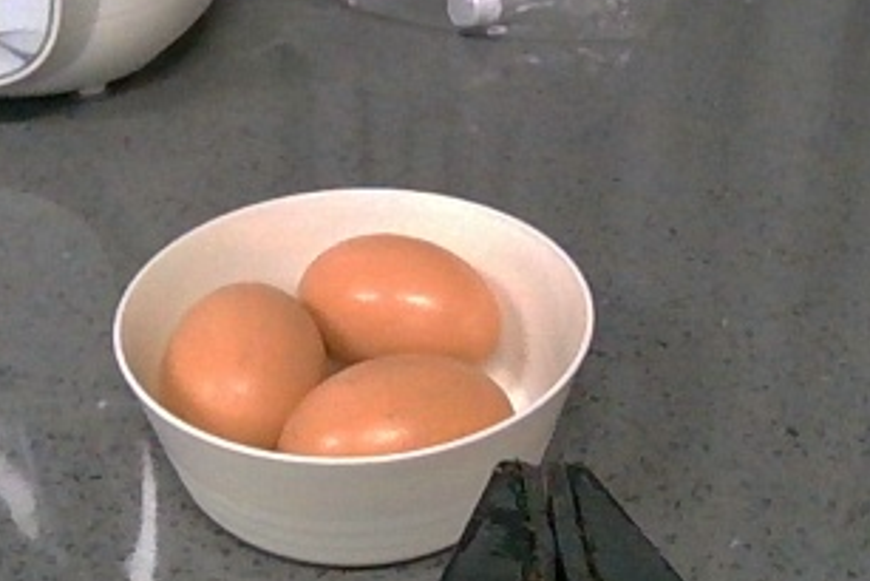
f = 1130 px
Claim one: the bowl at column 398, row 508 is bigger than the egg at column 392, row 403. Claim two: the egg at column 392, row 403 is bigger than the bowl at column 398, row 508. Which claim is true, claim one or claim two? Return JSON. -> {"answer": "claim one"}
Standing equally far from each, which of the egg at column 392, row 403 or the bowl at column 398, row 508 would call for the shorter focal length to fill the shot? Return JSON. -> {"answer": "the bowl"}
